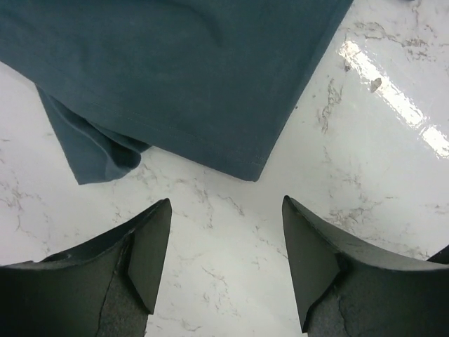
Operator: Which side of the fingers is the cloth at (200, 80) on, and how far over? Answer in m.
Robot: 0.020 m left
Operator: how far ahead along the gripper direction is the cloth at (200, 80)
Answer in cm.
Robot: around 11.1 cm
